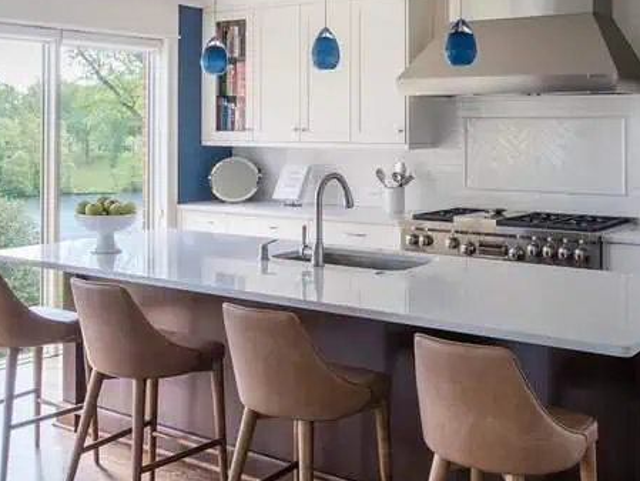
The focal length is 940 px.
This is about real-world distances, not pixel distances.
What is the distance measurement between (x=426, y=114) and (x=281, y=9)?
1295mm

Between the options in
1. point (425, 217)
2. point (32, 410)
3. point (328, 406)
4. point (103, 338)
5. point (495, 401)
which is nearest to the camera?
point (495, 401)

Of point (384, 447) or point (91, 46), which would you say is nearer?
point (384, 447)

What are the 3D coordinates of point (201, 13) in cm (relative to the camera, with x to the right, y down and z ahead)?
(-87, -167, 691)

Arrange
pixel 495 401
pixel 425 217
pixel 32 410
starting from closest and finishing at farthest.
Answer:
pixel 495 401, pixel 32 410, pixel 425 217

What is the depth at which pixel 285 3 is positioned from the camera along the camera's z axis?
645 centimetres

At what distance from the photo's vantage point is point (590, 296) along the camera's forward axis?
3.16 meters

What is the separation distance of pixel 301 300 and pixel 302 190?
3807 mm

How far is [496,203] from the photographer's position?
19.9 feet

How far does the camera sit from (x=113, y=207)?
162 inches

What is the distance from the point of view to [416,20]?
19.5 feet

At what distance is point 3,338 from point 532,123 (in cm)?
347

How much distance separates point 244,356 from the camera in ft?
9.75

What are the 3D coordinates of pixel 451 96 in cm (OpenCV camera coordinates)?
(85, -93, 607)

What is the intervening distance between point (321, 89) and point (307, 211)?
0.83m

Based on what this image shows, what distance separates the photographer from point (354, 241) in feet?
20.0

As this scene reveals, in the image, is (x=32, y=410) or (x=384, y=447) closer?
(x=384, y=447)

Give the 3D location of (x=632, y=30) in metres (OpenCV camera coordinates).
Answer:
(1.79, -1.21, 5.36)

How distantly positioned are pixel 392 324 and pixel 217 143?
150 inches

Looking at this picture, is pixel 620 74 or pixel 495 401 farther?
pixel 620 74

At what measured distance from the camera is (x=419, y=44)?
5.99m

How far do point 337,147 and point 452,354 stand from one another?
13.2 ft

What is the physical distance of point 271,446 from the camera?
3.88 meters
